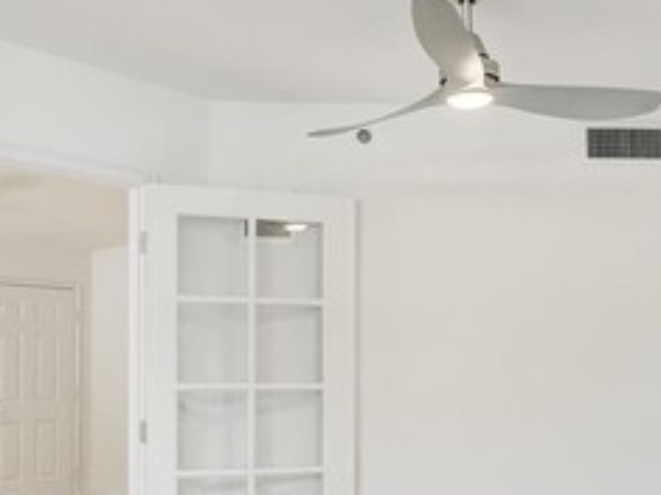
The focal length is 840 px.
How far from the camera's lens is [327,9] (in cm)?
283

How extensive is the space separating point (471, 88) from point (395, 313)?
1480 mm

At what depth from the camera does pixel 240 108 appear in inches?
149

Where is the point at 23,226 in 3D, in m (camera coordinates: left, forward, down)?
(2.38, 6.93, -0.12)

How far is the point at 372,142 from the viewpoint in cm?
374

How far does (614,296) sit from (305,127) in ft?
5.08

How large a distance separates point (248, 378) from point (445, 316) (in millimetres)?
891

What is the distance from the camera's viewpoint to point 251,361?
3495 millimetres

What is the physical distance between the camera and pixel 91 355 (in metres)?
8.25

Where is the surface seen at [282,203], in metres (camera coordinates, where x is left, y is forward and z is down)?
(0.18, 3.58, -0.16)

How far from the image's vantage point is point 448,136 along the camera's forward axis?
374cm

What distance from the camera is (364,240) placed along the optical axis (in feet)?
12.1

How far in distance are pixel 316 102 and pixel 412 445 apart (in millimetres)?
1544

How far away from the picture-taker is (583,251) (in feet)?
12.0

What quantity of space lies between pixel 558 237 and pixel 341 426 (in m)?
1.26

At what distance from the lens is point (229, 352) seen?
3.56m

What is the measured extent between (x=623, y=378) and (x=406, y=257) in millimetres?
1099

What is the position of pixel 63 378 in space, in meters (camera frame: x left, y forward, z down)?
(2.50, 8.12, 1.28)
